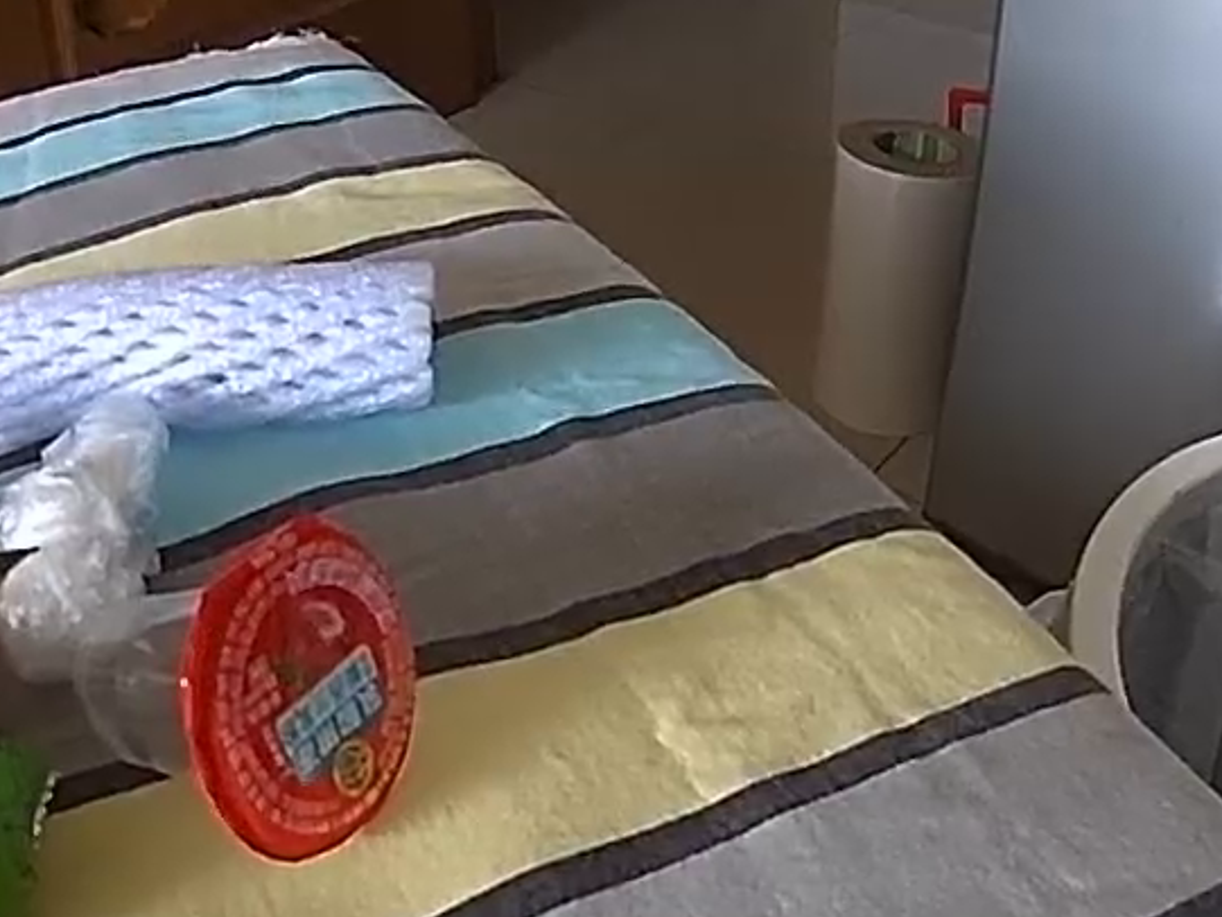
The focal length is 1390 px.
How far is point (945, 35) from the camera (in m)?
2.030
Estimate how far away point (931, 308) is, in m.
1.059
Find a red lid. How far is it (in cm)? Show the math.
Pixel: (294, 680)
Opposite edges: (298, 518), (298, 859)
Size in the image = 859 - 518 = 341 px
True size ≈ 4.8 cm
Depth = focal length × true size / size in the image = 1390 × 4.8 / 341 = 19.6 cm
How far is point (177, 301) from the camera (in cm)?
26.9
